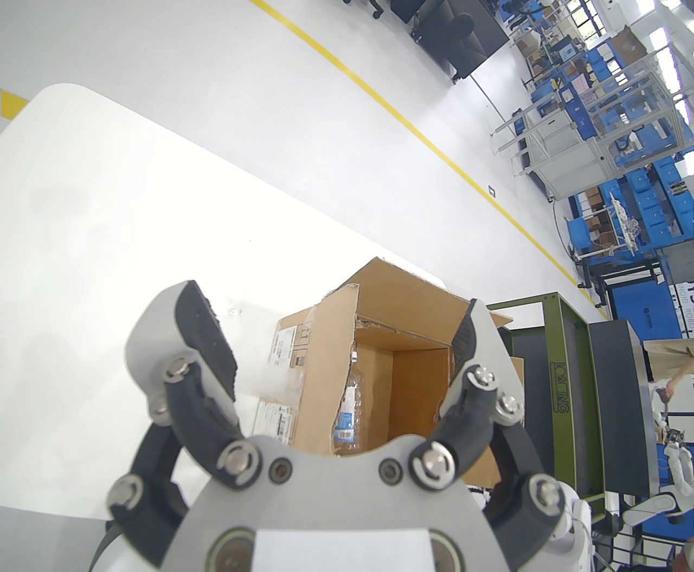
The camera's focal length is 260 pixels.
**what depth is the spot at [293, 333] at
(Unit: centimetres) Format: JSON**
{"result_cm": 39.6}

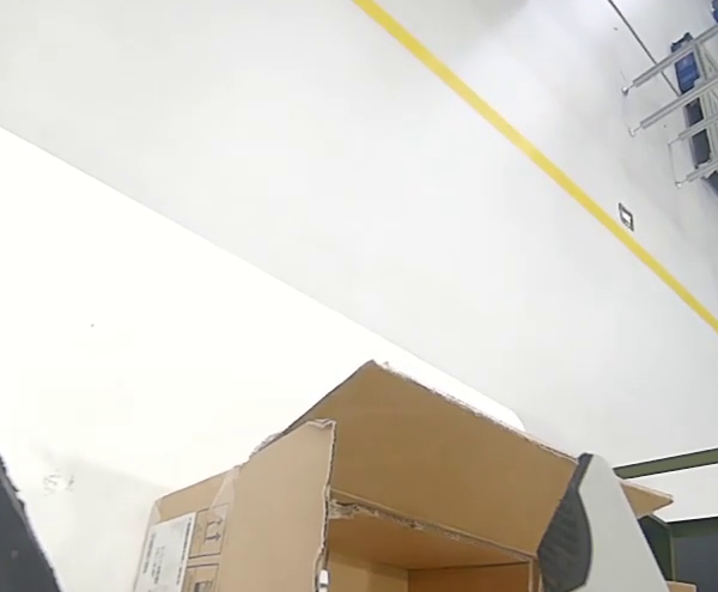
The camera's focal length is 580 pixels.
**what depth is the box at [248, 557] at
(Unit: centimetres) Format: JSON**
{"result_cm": 27.9}

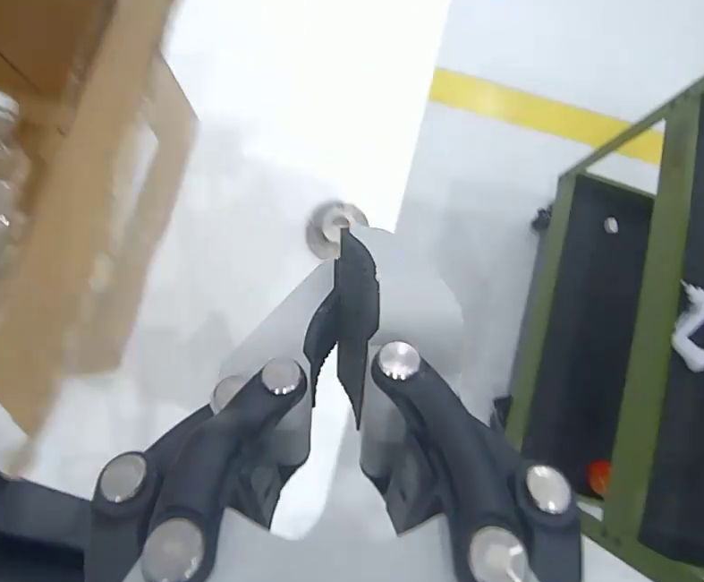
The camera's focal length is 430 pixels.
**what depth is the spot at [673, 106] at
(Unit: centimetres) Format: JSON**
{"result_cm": 64.3}

